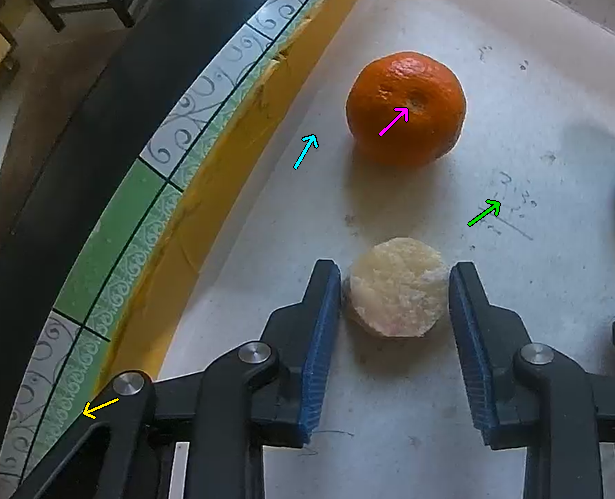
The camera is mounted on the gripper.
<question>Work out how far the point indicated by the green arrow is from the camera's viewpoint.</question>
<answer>13.3 cm</answer>
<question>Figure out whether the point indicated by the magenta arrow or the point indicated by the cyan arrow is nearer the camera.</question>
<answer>the point indicated by the magenta arrow</answer>
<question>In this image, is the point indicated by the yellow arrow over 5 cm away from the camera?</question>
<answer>yes</answer>
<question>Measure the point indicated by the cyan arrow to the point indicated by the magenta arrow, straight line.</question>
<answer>4.1 cm</answer>
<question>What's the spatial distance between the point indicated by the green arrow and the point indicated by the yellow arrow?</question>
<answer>13.4 cm</answer>
